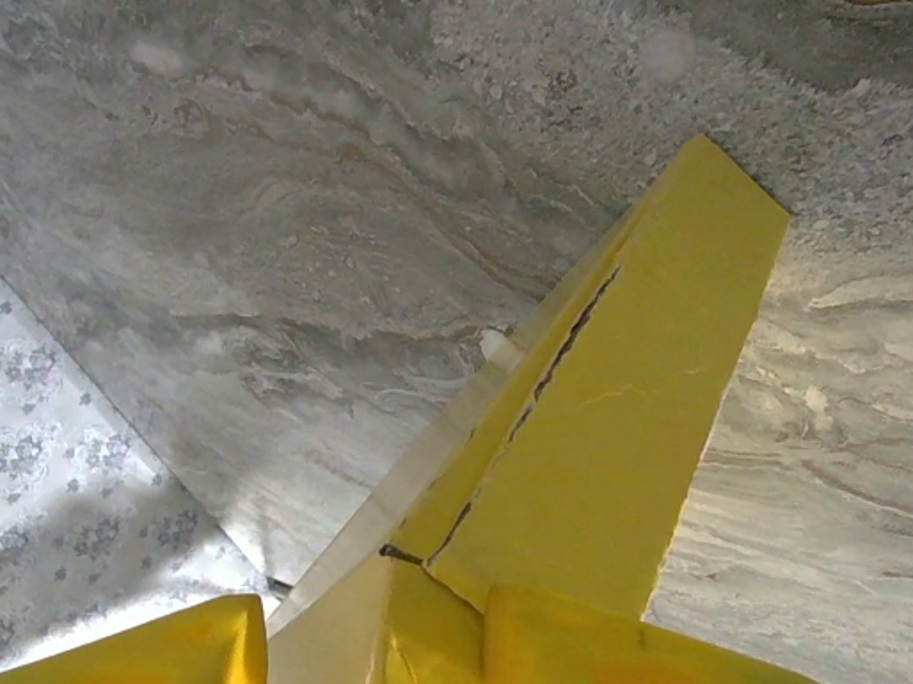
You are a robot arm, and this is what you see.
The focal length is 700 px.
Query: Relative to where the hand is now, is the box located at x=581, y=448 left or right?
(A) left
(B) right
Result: B
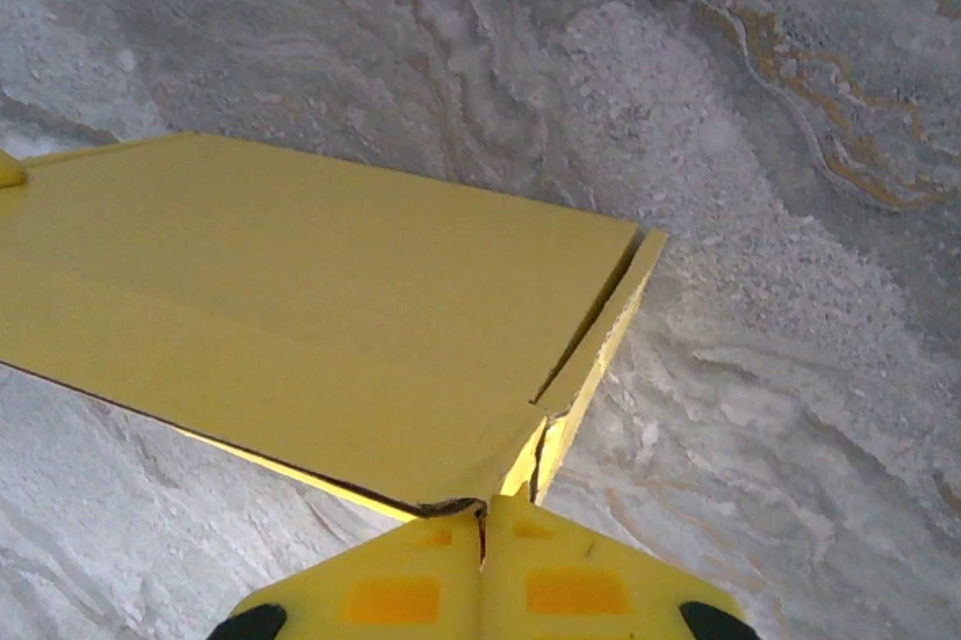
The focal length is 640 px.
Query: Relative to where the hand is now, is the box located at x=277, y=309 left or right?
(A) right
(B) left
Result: B
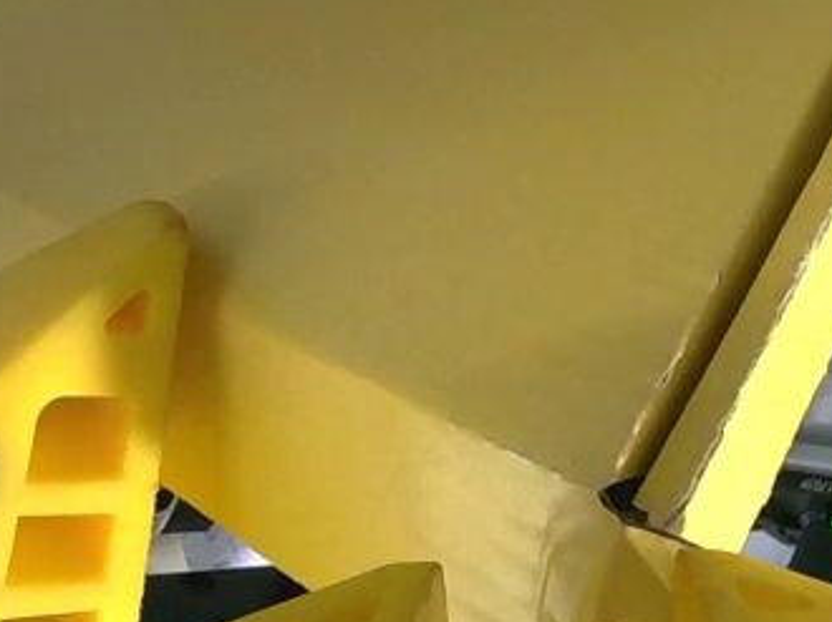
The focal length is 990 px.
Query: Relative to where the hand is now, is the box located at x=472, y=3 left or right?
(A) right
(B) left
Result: B
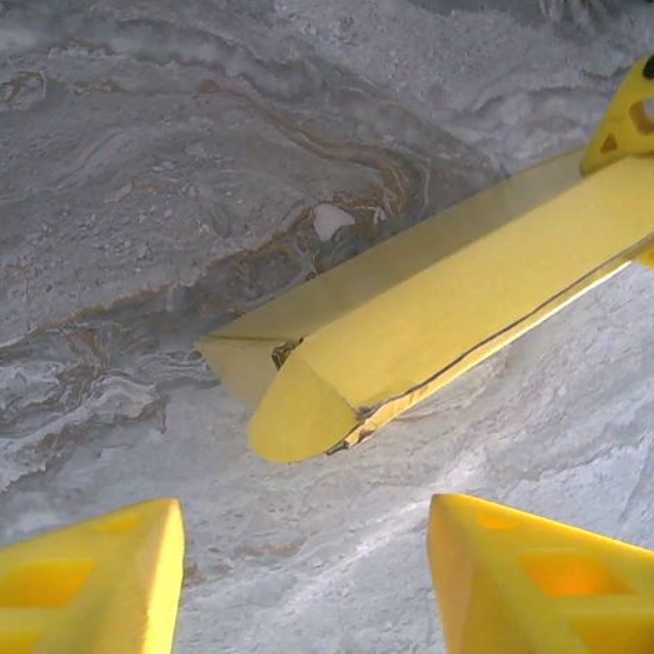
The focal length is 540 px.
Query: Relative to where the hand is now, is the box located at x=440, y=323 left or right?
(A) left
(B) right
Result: B
